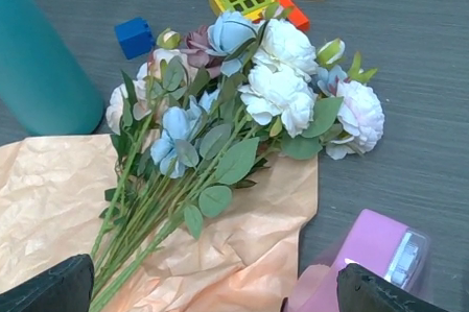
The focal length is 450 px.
Input: From the camera's view, to sweep the pale rose at 278,94 away from the gripper, do you sweep to the right?
A) yes
B) no
Output: A)
Input: Nudging the glossy pink box at 382,245 so it sits further from the image's vertical centre line means moving it which way, right or left?
A) right
B) left
Output: A)
